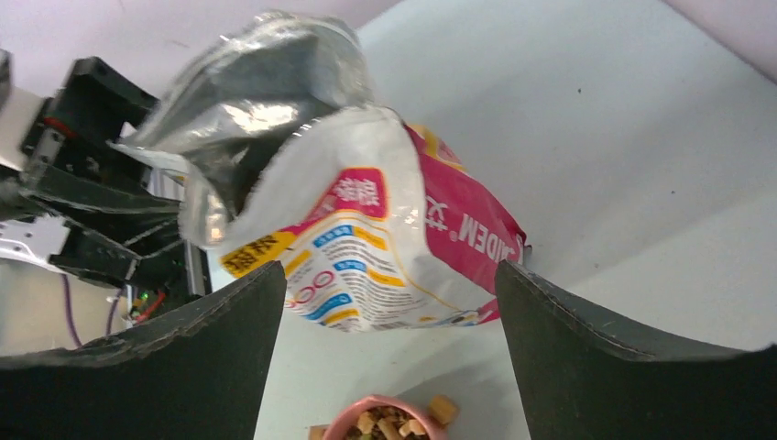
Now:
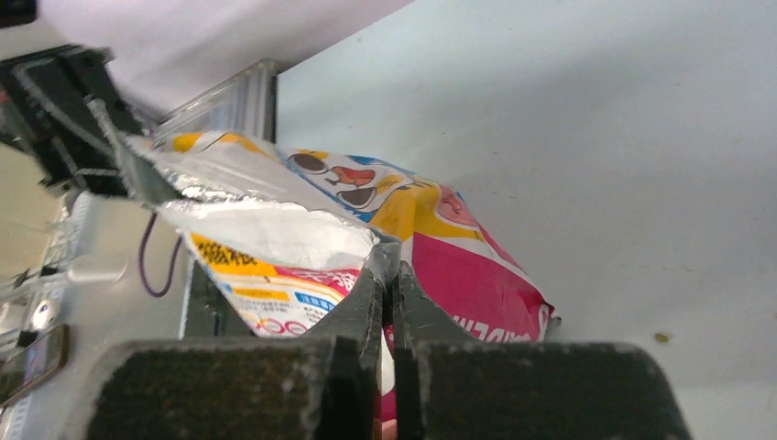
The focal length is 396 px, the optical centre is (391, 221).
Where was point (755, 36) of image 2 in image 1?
[552, 79]
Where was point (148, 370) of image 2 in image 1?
on the gripper
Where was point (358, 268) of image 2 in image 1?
moved
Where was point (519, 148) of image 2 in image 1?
hidden
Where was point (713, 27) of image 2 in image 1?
[527, 75]
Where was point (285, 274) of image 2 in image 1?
moved
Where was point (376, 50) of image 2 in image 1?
hidden
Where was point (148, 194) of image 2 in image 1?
moved
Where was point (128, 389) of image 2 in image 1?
on the gripper
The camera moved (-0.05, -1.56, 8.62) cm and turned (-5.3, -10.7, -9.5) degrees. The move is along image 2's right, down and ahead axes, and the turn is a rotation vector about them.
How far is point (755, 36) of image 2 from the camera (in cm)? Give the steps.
Same point in image 1: (552, 79)
Lens distortion: small
Corrected for the turn = (552, 79) rotated by (5.3, 10.7, 9.5) degrees = (684, 58)
Disparity in x = 684 - 755 = -71 px
Pixels from centre = 684 - 391 = 293 px
Depth = (focal length × move right - pixels from centre × move ahead) / disparity = (396 × (-0.05) - 293 × 8.62) / (-71) = (-19.8 - 2525.66) / (-71) = -2545.46 / (-71) = 35.9 cm
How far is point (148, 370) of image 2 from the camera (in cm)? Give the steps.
Same point in image 1: it moves with the camera, so can't triangulate
Estimated depth ≈ 3.3 cm
